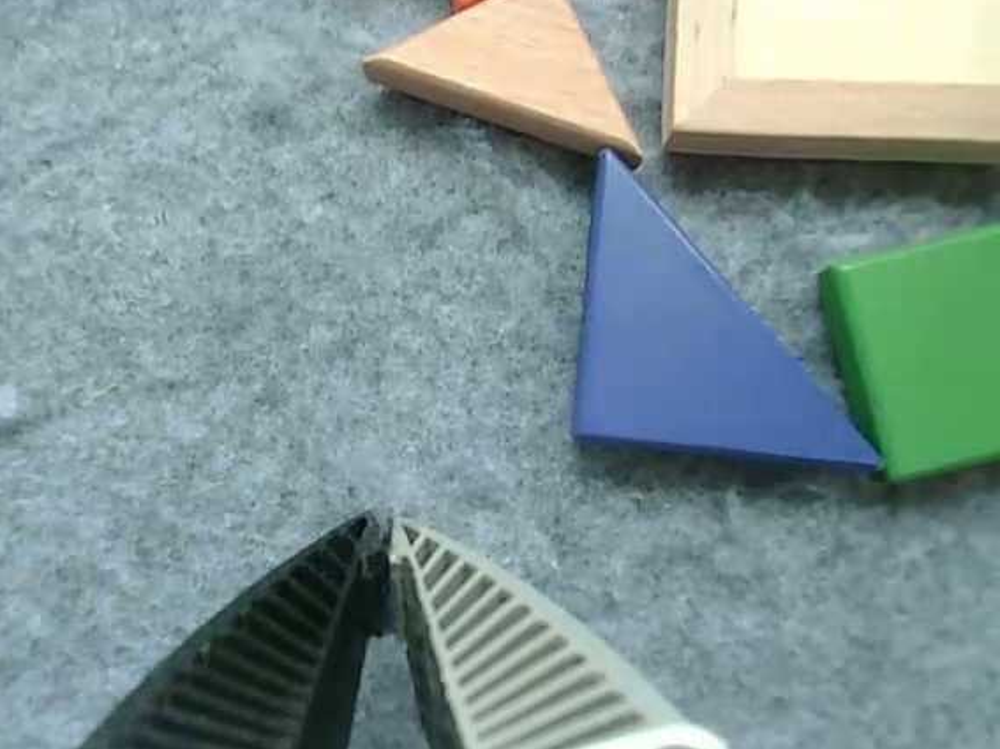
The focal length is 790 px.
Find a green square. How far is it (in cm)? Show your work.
Position in the image: (932, 342)
Opposite edges: (905, 247), (953, 467)
Apparent span = sqrt((953 - 905)^2 + (467 - 247)^2) = 225 px
True span ≈ 3.4 cm
Depth = focal length * true span / apparent span = 790 * 3.4 / 225 = 11.9 cm
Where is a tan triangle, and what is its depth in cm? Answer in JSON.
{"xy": [505, 71], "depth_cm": 12.7}
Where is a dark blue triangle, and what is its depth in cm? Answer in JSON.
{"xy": [676, 342], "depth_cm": 12.2}
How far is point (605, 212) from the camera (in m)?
0.125
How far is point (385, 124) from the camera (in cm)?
13.8
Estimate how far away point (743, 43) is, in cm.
12.6
